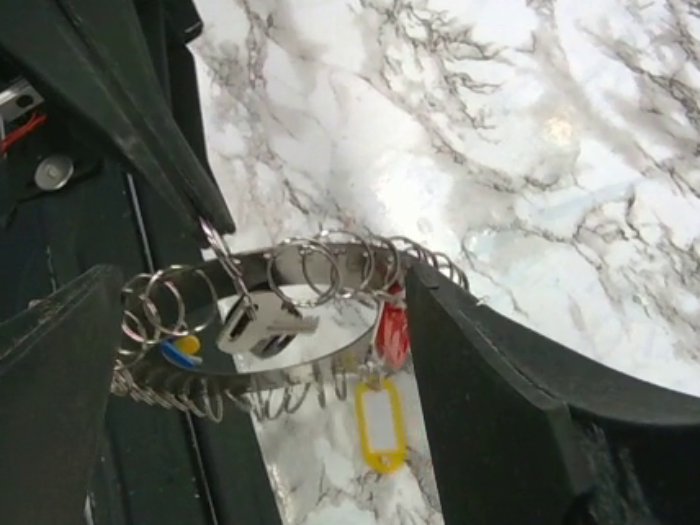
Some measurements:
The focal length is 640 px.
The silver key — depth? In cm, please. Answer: approximately 20.0 centimetres
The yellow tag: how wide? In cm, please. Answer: approximately 2.5 centimetres
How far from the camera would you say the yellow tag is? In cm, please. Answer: approximately 33.4 centimetres
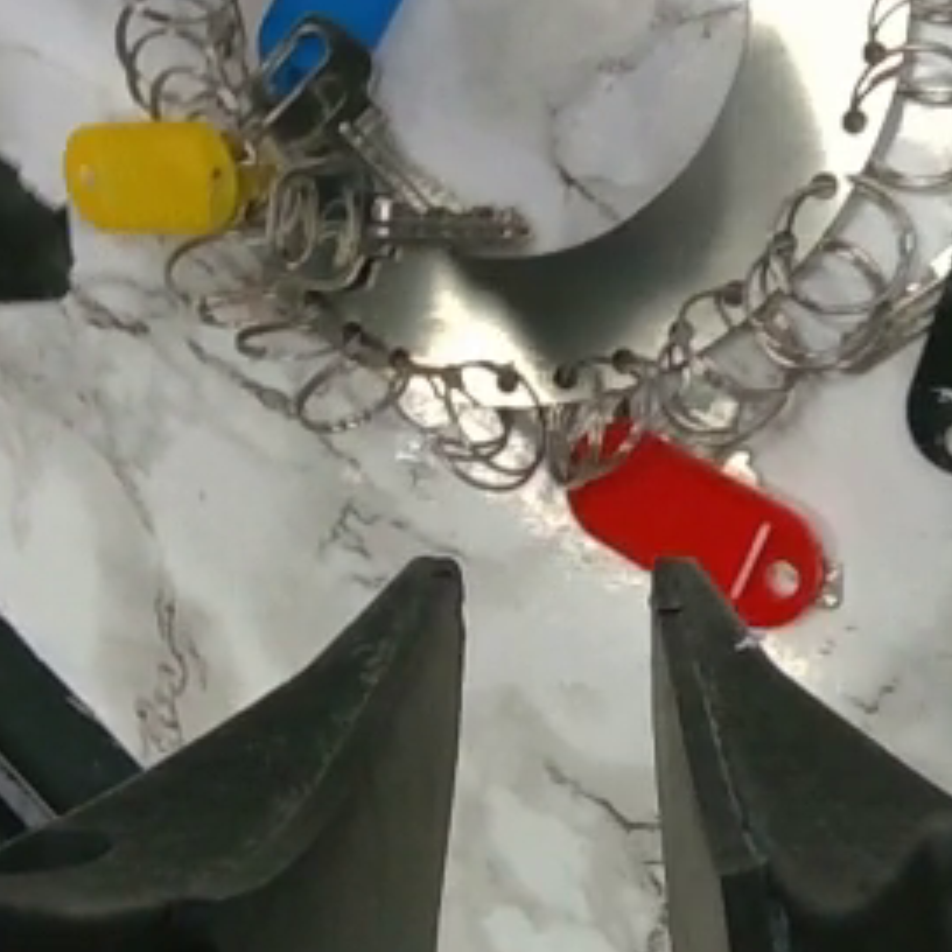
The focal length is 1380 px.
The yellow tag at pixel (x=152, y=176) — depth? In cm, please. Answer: approximately 26.3 centimetres
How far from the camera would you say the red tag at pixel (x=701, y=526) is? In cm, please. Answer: approximately 23.1 centimetres
